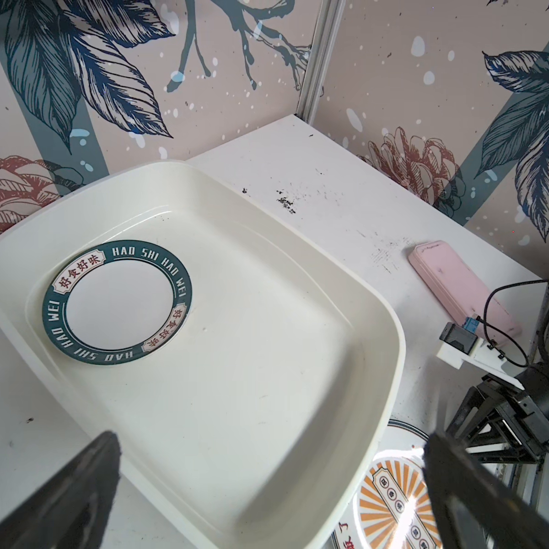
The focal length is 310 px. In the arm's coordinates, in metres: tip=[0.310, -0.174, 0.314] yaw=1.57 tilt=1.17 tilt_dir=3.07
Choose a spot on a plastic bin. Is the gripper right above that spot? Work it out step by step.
Plastic bin: at (261, 380)
Where the gripper would land: (224, 519)
Gap right in the image ≈ 0.038 m
Gap up in the image ≈ 0.137 m
Image right, in the arm's axes = (cos(yaw), sin(yaw)) = (cos(1.57), sin(1.57)) = (0.001, 1.000)
Image up, in the arm's axes = (-sin(yaw), cos(yaw)) = (-1.000, 0.001)
Move = gap right · image right + gap up · image up = 0.038 · (0.001, 1.000) + 0.137 · (-1.000, 0.001) = (-0.137, 0.038) m
Goal = tip + move = (0.310, -0.174) + (-0.137, 0.038) = (0.173, -0.136) m
Distance to move = √((-0.137)² + 0.038²) = 0.142 m
Lined up (within 0.02 m)? 0.142 ≥ 0.02, so no
